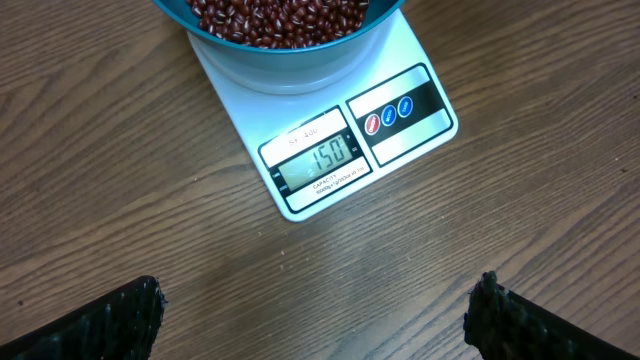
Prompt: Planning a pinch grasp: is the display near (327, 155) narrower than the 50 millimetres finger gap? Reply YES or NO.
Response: YES

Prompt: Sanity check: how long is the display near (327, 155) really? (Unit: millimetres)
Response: 51 millimetres

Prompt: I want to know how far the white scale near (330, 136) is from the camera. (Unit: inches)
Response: 9.3 inches

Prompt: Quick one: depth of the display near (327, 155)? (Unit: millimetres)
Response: 237 millimetres

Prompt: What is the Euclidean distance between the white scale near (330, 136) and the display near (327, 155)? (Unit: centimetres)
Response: 1.4 centimetres

